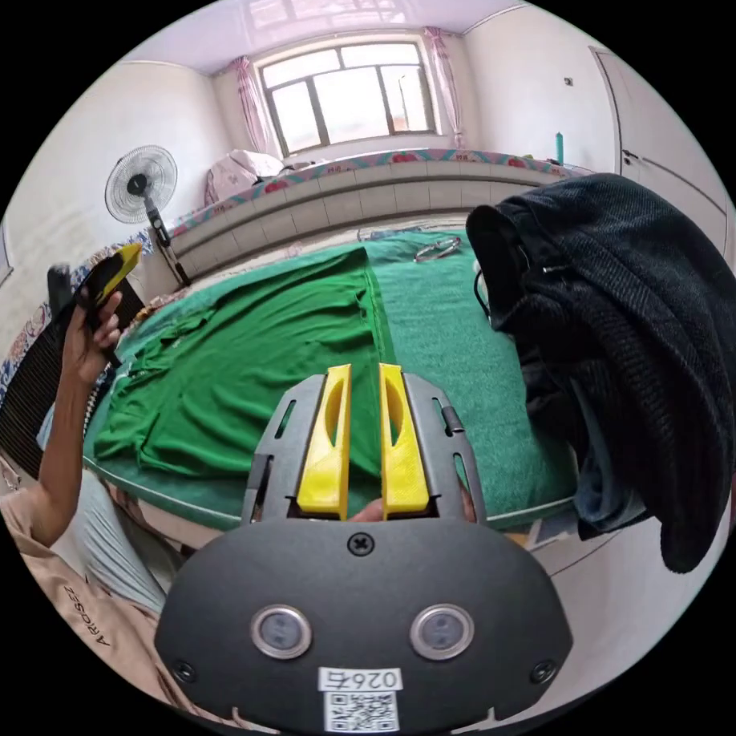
Q1. How far into the scene is point (269, 306), counting from the camera, in centimetres? Reply in plain English.
A1. 56.0 cm.

Q2. How far into the scene is point (515, 357), counting from the camera, in centimetres? Reply in plain English.
A2. 32.0 cm.

Q3. How far into the scene is point (233, 337), counting from the camera, in centimetres? Reply in plain English.
A3. 50.3 cm.

Q4. How far into the scene is point (325, 454), counting from the camera, in centimetres? Reply in plain English.
A4. 7.3 cm.

Q5. How far into the scene is point (244, 236), counting from the camera, in centimetres? Reply in plain English.
A5. 139.8 cm.

Q6. How far into the scene is point (310, 491), counting from the camera, in centimetres? Reply in plain English.
A6. 6.2 cm.

